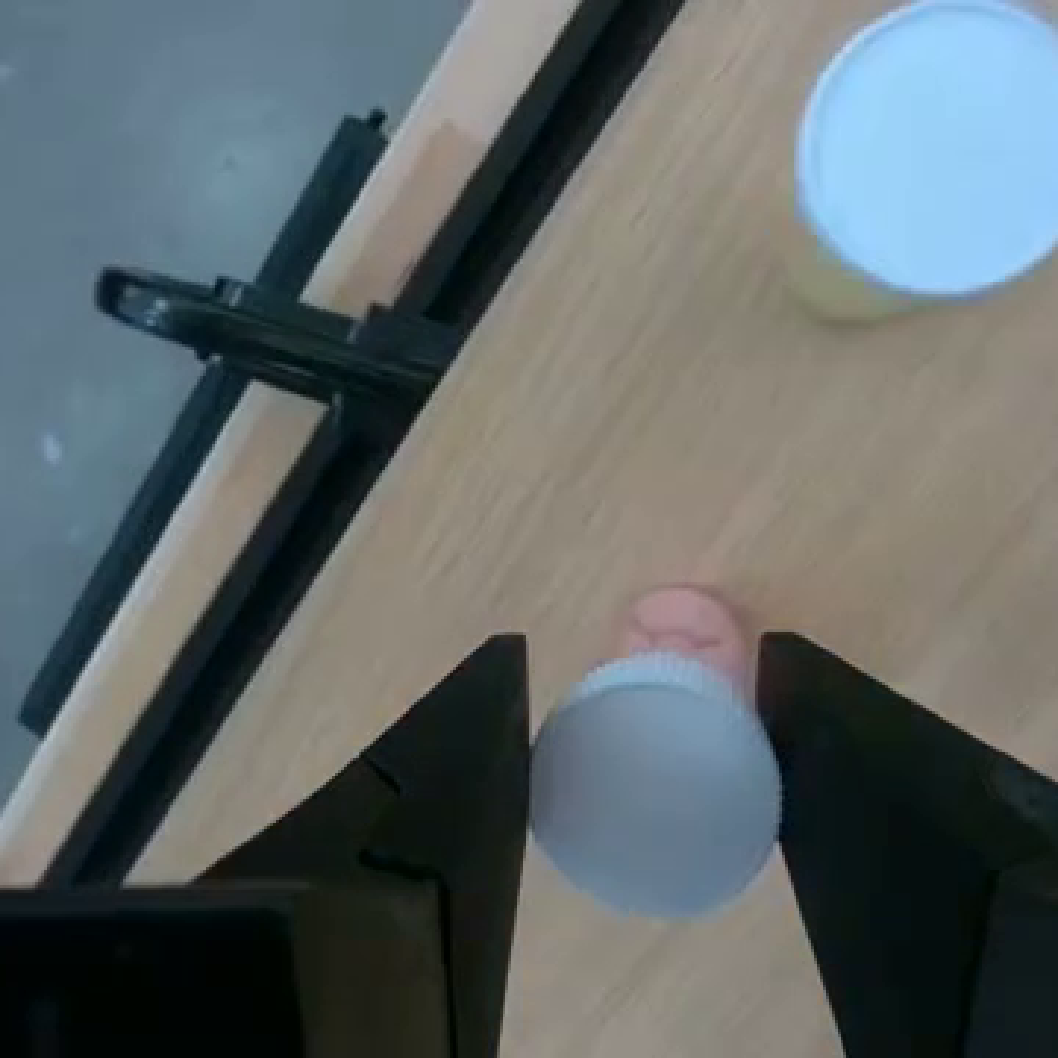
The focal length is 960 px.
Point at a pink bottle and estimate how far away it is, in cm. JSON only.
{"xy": [656, 771], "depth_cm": 9.5}
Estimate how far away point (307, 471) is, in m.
0.189
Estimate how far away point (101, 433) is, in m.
1.135
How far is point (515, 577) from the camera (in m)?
0.160
